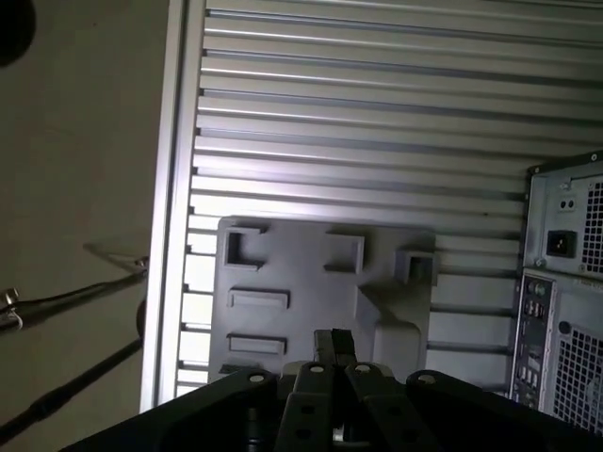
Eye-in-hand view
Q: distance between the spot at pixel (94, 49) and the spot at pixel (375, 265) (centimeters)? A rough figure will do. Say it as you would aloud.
One hundred twenty-three centimetres
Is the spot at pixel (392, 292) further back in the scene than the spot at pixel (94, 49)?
Nope
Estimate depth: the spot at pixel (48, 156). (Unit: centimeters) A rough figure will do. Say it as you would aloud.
One hundred seventeen centimetres
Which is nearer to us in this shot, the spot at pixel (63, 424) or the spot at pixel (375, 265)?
The spot at pixel (375, 265)
